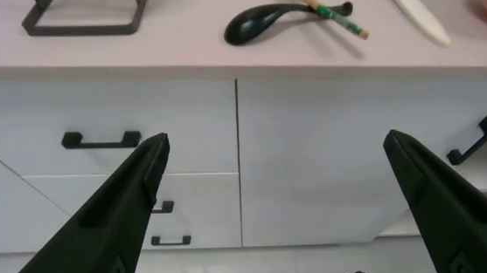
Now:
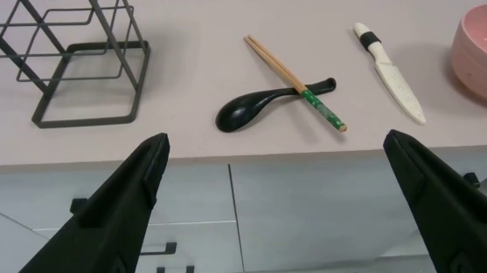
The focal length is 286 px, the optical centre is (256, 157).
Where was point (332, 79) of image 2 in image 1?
[349, 3]
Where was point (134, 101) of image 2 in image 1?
[136, 13]
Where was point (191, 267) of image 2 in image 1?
[188, 237]
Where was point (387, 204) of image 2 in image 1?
hidden
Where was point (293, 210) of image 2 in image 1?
[300, 159]
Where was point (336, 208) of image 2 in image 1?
[345, 160]
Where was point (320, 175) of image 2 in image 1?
[333, 107]
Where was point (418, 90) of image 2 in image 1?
[438, 19]
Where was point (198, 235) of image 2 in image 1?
[198, 191]
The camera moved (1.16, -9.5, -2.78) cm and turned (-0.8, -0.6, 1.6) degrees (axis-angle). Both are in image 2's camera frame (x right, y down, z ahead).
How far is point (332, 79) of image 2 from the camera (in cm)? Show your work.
In image 1: (349, 3)
Lens distortion: small
Corrected for the turn = (349, 3) rotated by (0.8, 0.6, -1.6) degrees = (349, -5)
Parallax in y = -5 − 79 = -84 px
Pixels from centre = -5 − 157 = -162 px
Depth = (focal length × move down − pixels from centre × move ahead) ÷ parallax = (286 × (-9.5) − (-162) × (-2.78)) ÷ (-84) = (-2717 − 450.36) ÷ (-84) = -3167.36 ÷ (-84) = 37.7 cm
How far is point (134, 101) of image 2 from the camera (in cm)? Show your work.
In image 1: (136, 13)
Lens distortion: small
Corrected for the turn = (136, 13) rotated by (0.8, 0.6, -1.6) degrees = (135, 12)
Parallax in y = 12 − 101 = -89 px
Pixels from centre = 12 − 157 = -145 px
Depth = (focal length × move down − pixels from centre × move ahead) ÷ parallax = (286 × (-9.5) − (-145) × (-2.78)) ÷ (-89) = (-2717 − 403.1) ÷ (-89) = -3120.1 ÷ (-89) = 35.1 cm
